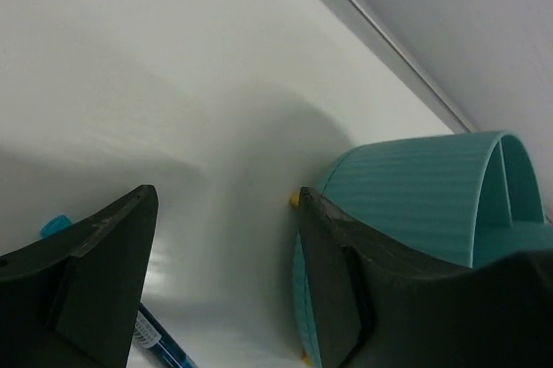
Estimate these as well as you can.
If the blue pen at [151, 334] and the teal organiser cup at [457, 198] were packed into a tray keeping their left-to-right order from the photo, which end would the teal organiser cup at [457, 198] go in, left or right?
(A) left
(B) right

(B) right

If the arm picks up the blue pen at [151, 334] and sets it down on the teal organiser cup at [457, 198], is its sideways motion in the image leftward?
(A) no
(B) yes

(A) no

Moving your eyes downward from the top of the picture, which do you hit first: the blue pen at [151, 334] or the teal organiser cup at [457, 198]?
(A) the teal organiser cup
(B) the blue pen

(A) the teal organiser cup

